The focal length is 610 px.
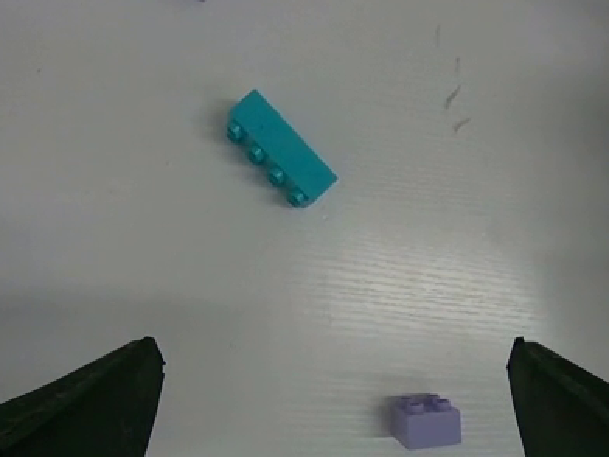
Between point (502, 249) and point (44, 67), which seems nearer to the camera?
point (44, 67)

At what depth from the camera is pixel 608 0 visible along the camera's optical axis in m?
0.396

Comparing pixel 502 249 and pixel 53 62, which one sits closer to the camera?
pixel 53 62

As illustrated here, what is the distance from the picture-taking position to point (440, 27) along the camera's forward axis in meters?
0.376

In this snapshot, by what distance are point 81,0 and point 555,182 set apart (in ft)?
0.968

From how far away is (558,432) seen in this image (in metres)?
0.109

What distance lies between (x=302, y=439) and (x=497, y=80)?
0.817 feet

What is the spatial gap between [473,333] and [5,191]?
0.272 meters

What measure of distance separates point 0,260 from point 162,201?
0.285 feet

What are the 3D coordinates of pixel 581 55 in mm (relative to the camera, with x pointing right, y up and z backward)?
(181, 113, -390)

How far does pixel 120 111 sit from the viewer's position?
1.130 ft

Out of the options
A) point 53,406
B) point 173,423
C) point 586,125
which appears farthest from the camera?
point 586,125

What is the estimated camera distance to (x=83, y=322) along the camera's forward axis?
13.04 inches

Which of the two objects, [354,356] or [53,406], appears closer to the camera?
[53,406]

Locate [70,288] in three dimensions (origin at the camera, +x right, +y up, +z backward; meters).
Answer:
(-0.123, -0.032, -0.332)

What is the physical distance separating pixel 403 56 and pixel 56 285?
0.235m

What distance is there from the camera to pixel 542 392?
0.118 metres

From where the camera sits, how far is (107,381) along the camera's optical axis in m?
0.120

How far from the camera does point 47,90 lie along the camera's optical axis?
0.340 m

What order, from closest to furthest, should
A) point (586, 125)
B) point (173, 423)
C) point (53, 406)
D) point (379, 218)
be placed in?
point (53, 406) < point (173, 423) < point (379, 218) < point (586, 125)

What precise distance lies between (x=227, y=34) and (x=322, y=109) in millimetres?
67

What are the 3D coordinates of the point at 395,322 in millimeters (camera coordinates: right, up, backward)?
(54, -56, -356)

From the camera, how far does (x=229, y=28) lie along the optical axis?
0.357 metres
